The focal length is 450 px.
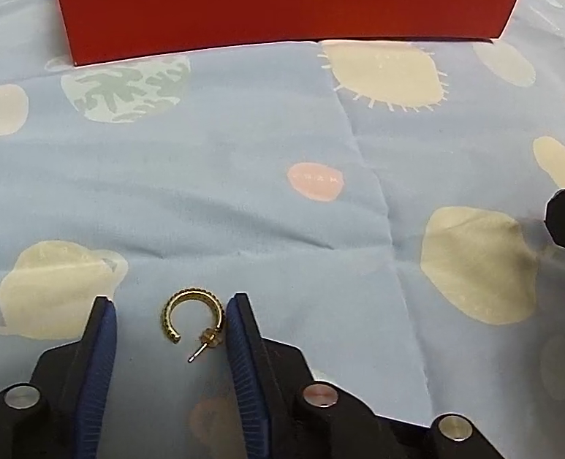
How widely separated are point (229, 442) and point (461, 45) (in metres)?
0.23

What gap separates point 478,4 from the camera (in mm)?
208

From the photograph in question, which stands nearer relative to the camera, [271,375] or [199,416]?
[271,375]

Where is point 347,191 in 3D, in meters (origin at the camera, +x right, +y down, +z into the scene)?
(0.023, -0.013, 0.160)

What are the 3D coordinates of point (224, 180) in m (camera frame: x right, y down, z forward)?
(-0.019, -0.017, 0.152)

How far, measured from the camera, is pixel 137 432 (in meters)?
0.11

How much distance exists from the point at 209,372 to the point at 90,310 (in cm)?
3.8

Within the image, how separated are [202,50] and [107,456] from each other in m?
0.16

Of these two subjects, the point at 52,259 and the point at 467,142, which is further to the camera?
the point at 467,142

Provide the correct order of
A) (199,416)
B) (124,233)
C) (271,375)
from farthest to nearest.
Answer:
1. (124,233)
2. (199,416)
3. (271,375)

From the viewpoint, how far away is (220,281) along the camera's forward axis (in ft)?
0.44

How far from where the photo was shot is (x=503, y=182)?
180mm

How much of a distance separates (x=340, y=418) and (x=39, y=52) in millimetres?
186

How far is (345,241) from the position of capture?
5.87 inches

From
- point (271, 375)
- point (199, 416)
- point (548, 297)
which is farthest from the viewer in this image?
point (548, 297)

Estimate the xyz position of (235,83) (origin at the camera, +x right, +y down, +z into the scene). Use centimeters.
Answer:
(-1.8, -5.9, 17.7)

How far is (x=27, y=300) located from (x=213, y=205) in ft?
0.22

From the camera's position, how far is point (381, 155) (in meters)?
0.17

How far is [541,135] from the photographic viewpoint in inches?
8.08

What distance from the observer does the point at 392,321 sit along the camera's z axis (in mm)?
137

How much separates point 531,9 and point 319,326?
310 mm

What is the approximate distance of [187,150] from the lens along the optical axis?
0.509ft

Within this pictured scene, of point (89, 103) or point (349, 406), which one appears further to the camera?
point (89, 103)
